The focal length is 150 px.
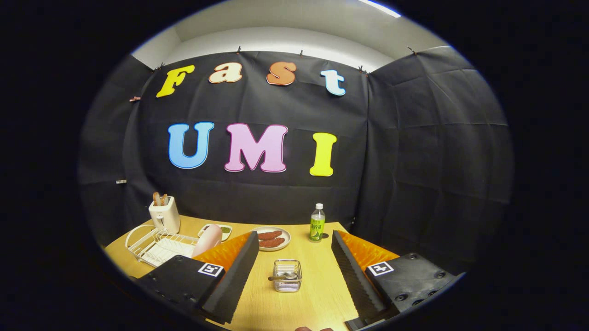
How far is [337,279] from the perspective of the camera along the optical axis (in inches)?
14.14

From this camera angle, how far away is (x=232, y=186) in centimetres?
77.4

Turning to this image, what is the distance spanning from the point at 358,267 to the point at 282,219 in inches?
33.45

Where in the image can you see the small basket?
[287, 276]

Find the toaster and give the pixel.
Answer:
(164, 215)

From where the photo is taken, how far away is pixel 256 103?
75.8 cm

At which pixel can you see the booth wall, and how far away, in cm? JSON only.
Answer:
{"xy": [414, 161], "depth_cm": 65.7}

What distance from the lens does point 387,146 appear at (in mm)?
843

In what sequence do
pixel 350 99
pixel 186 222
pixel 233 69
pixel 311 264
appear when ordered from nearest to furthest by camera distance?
pixel 311 264
pixel 186 222
pixel 233 69
pixel 350 99

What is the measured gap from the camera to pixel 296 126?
0.839m

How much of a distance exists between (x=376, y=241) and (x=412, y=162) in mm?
646

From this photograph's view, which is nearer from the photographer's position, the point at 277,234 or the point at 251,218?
the point at 277,234

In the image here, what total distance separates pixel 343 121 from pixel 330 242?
83.2 centimetres

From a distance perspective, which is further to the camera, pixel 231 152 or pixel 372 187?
pixel 372 187

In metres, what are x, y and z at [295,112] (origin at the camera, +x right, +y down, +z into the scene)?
(-0.016, -0.399, 0.828)

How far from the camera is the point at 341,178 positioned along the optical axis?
963 millimetres

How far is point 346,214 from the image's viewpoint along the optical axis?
39.92 inches

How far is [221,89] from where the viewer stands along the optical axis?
686 millimetres

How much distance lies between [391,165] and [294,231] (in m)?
0.731

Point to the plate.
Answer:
[207,240]

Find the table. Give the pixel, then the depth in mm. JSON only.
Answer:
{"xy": [317, 276], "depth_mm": 386}

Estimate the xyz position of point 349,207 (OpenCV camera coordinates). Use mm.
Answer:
(364, 296, 1012)

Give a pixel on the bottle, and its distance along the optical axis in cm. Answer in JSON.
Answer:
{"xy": [317, 224], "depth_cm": 58.6}
